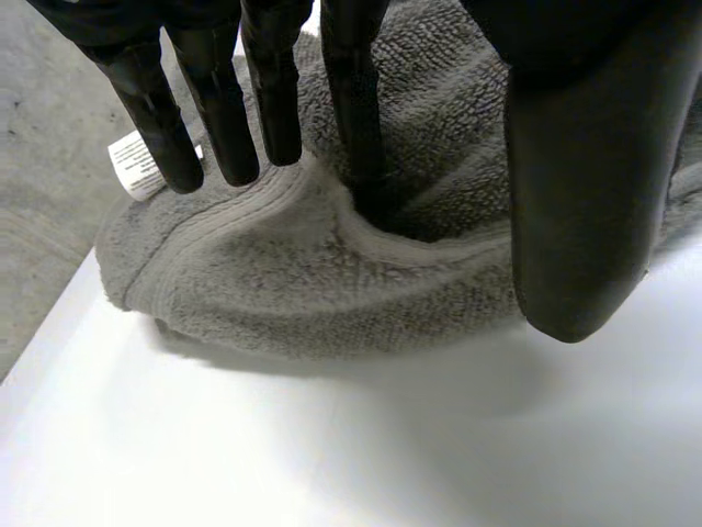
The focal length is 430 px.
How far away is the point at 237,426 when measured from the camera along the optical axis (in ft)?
0.88

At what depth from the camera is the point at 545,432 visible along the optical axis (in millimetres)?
189

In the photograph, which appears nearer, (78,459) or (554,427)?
(554,427)

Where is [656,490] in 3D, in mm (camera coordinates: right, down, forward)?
(114, 83, 159)

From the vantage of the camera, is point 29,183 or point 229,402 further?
point 29,183

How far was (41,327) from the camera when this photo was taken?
533mm

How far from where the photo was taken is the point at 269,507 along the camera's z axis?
22.6 cm

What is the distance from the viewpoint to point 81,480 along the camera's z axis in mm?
317

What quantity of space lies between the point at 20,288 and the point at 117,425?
1.069ft

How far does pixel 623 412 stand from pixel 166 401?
0.29m

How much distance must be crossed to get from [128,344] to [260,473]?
0.22m

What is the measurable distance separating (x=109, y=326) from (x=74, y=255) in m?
0.22

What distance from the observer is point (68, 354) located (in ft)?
1.46

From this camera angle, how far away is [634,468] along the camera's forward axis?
16.7cm

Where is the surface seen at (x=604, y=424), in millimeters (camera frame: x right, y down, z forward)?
(107, 66, 180)

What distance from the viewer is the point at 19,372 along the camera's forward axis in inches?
19.43

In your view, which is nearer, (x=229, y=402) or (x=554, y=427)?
(x=554, y=427)
